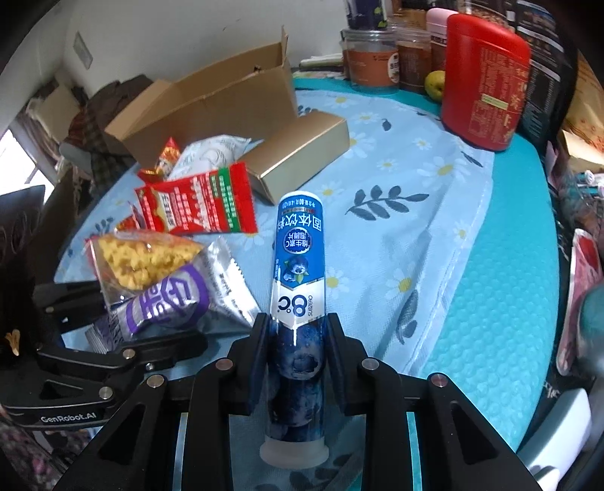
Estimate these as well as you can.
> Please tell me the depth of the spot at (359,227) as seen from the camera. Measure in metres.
0.163 metres
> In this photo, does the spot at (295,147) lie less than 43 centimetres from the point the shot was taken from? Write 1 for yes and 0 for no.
1
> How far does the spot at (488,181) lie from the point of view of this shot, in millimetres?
148 millimetres
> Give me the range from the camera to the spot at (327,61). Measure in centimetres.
36.6 centimetres
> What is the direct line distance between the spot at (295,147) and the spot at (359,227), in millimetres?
83 millimetres
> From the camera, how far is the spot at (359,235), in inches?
6.3 inches
